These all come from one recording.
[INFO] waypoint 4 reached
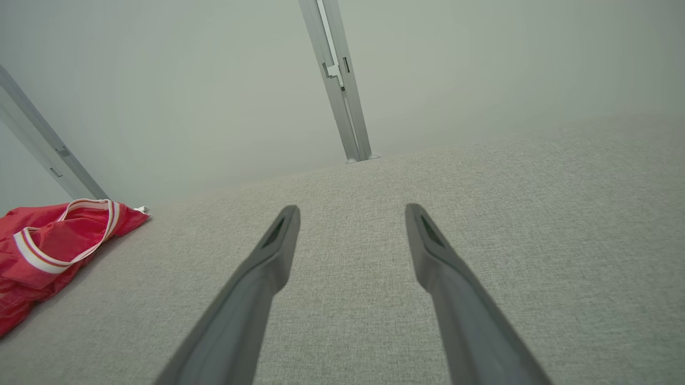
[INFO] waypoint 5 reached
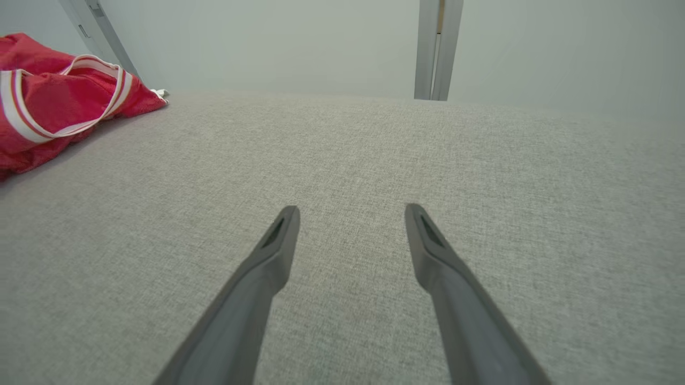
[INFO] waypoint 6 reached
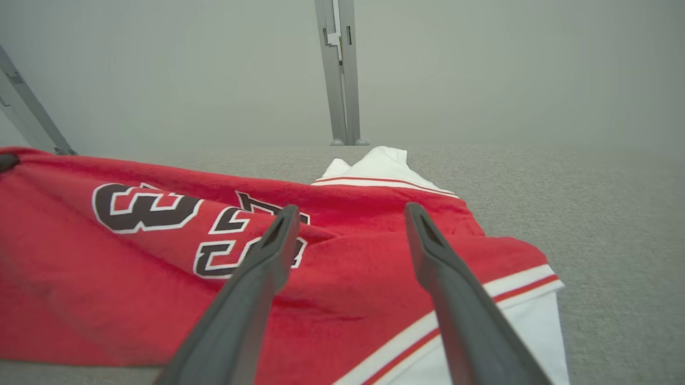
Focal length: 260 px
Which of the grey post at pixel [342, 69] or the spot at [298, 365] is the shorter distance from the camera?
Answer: The spot at [298, 365].
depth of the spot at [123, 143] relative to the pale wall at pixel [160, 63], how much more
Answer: 0.179 metres.
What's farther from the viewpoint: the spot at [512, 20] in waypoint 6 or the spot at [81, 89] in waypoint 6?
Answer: The spot at [81, 89] in waypoint 6.
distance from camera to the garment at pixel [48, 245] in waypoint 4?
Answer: 0.348 metres.
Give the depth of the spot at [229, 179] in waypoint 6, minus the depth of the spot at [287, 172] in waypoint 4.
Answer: -0.580 metres.
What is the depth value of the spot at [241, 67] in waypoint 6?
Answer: 0.635 metres.
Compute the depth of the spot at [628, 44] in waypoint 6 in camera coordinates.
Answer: 0.475 metres.
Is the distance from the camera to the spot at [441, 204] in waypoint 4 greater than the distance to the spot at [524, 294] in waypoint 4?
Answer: Yep.
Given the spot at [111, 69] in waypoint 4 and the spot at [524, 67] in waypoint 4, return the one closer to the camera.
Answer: The spot at [524, 67] in waypoint 4.
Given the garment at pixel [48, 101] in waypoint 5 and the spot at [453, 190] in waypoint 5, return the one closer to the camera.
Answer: The spot at [453, 190] in waypoint 5.
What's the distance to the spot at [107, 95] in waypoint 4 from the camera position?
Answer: 0.758 metres.
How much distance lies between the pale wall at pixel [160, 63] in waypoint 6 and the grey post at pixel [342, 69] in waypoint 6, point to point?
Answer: 0.473 metres.
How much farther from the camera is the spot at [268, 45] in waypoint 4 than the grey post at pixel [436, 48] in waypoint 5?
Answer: 0.102 metres.
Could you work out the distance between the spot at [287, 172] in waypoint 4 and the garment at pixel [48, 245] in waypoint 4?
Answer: 0.539 metres.
